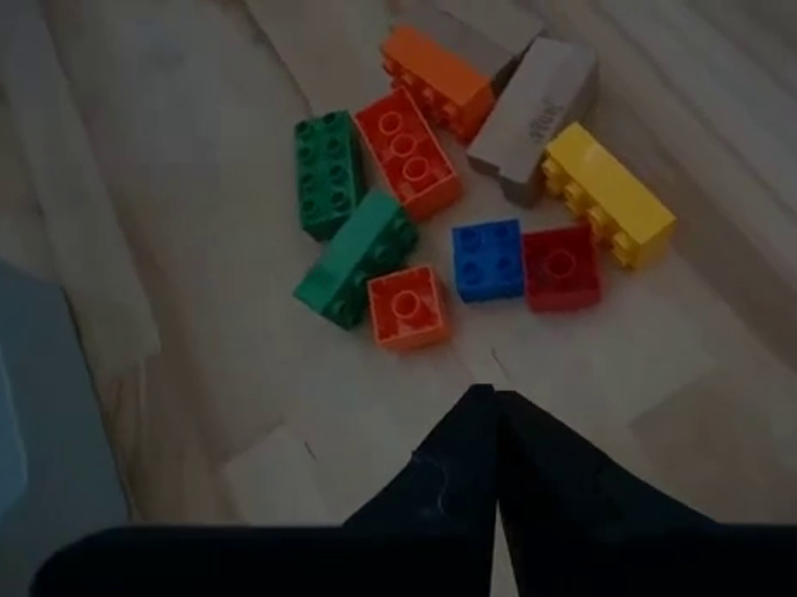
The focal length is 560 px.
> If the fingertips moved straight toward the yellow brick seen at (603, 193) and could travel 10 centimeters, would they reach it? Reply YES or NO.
NO
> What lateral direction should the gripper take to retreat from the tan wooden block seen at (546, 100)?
left
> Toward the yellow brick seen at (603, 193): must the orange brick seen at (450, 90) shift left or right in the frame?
right
